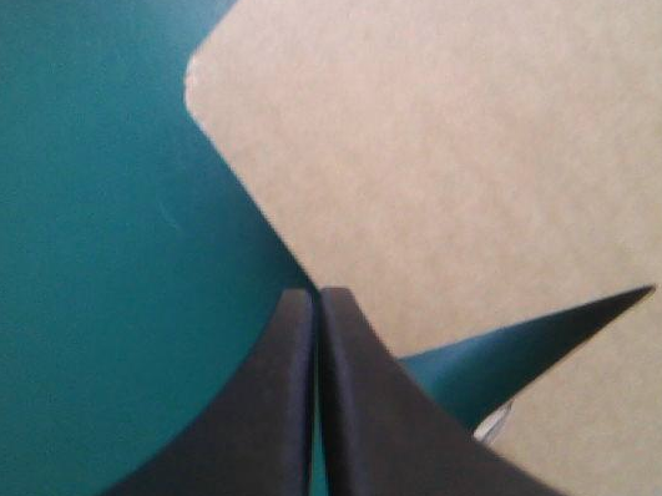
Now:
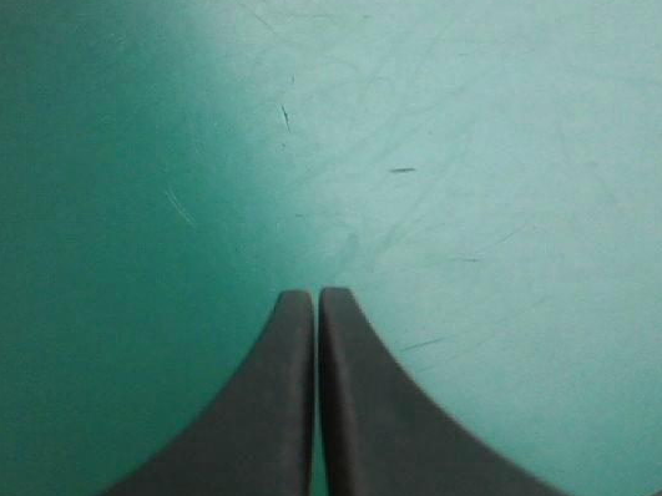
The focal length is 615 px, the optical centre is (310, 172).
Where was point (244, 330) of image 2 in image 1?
[229, 321]
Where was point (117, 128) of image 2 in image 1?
[103, 138]
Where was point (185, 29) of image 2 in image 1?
[160, 38]
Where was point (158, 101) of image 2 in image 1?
[140, 112]
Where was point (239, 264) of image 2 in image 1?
[223, 265]
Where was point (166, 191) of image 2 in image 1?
[153, 199]
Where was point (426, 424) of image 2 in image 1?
on the gripper
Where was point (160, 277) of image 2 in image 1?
[153, 276]
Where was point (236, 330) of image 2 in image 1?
[222, 321]
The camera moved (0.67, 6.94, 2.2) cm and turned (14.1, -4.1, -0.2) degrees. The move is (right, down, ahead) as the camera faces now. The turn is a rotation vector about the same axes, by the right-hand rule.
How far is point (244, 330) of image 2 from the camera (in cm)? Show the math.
Same point in image 1: (229, 321)
Lens distortion: small
With the camera's turn undone = (229, 321) rotated by (-14.1, 4.1, 0.2) degrees = (267, 493)
Parallax in y = 493 - 330 = 163 px
Pixels from centre = 493 - 172 = 321 px
Depth = (focal length · move down - pixels from centre · move ahead) / parallax = (615 · 6.94 - 321 · 2.2) / 163 = (4268.1 - 706.2) / 163 = 3561.9 / 163 = 21.9 cm
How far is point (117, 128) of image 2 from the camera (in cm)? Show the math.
Same point in image 1: (103, 138)
Lens distortion: small
With the camera's turn undone = (103, 138) rotated by (-14.1, 4.1, 0.2) degrees = (148, 289)
Parallax in y = 289 - 128 = 161 px
Pixels from centre = 289 - 172 = 117 px
Depth = (focal length · move down - pixels from centre · move ahead) / parallax = (615 · 6.94 - 117 · 2.2) / 161 = (4268.1 - 257.4) / 161 = 4010.7 / 161 = 24.9 cm
